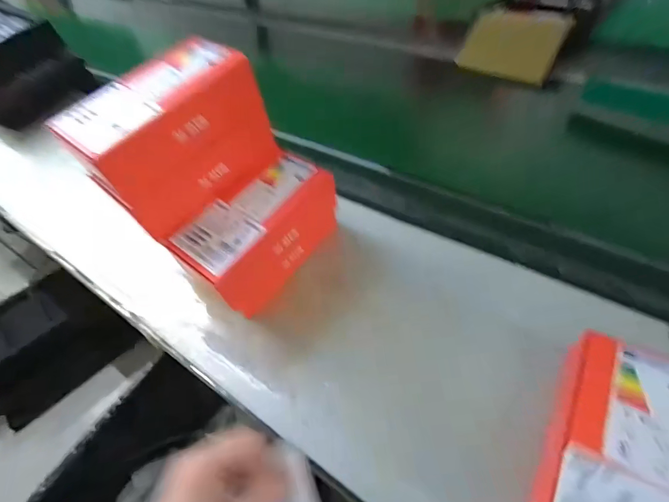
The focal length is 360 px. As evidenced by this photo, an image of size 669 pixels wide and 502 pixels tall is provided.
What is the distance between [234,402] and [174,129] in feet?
0.942

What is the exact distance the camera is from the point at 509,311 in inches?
15.34

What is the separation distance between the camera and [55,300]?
115.4 cm

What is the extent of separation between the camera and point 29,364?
1.123 meters

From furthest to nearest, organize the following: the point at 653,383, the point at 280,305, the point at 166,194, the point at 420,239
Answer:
the point at 420,239, the point at 280,305, the point at 166,194, the point at 653,383

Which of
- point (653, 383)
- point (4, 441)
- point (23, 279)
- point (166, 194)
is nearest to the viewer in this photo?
point (653, 383)

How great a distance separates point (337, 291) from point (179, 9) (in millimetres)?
2245

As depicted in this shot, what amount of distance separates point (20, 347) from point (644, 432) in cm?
147.8

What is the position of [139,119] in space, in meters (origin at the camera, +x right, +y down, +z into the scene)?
(-0.179, -0.121, 0.329)

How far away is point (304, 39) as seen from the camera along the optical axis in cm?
165.7

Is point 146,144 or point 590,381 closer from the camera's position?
point 590,381

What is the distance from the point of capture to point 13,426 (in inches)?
43.10

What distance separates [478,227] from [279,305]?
28.5 cm

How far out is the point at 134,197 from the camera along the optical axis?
345 millimetres

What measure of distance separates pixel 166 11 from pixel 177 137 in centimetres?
220.8

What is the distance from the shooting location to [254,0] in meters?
1.578

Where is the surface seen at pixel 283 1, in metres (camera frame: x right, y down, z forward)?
(-0.226, -1.116, 1.603)

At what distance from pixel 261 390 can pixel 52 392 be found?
116.3 centimetres

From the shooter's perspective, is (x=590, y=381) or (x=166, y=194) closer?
(x=590, y=381)

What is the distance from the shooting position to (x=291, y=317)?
42.4cm

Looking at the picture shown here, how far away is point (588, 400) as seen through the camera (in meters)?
0.292

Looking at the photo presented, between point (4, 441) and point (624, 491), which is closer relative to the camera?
point (624, 491)

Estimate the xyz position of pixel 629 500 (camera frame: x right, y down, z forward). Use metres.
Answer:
(0.148, 0.126, 0.181)
